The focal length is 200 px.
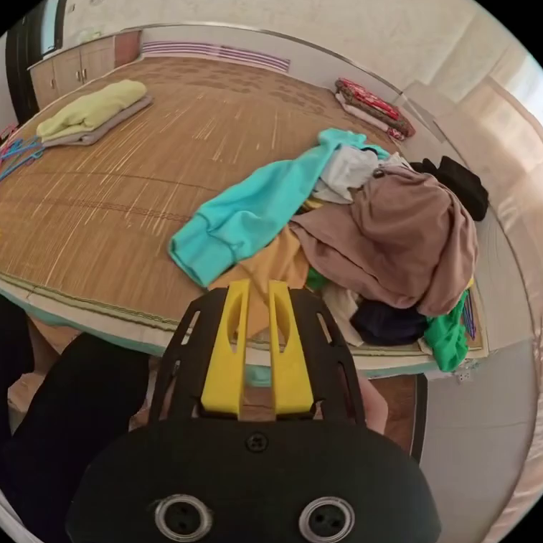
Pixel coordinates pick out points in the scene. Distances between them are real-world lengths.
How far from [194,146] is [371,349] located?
572 millimetres

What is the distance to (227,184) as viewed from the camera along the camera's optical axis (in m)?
0.379

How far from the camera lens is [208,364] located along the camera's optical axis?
67 mm

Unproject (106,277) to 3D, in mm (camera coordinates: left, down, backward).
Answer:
(228, 5, -223)

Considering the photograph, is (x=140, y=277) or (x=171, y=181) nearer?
(x=140, y=277)

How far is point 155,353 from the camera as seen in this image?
0.743 feet

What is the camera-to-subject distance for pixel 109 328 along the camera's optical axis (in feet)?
0.652

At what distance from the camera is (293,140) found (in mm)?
565

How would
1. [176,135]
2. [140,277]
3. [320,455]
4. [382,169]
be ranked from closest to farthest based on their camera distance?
[320,455] < [140,277] < [382,169] < [176,135]

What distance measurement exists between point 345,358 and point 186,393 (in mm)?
60

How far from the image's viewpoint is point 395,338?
0.328 m

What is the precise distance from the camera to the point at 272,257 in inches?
10.98

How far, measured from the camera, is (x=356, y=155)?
0.361 m

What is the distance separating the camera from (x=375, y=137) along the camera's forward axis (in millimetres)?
919

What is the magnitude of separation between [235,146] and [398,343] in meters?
0.573

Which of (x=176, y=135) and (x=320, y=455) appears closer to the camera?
(x=320, y=455)

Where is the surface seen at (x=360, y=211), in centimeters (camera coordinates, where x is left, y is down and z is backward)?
(-14.4, -9.7, -30.3)

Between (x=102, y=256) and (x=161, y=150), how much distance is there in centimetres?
29.1

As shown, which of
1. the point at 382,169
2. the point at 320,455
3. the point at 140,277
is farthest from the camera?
the point at 382,169

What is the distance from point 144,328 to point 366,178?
42.8 centimetres

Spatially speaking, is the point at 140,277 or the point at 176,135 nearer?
the point at 140,277

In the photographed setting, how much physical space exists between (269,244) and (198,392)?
234 mm

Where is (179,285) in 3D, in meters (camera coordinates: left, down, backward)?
(0.126, 0.019, -0.258)
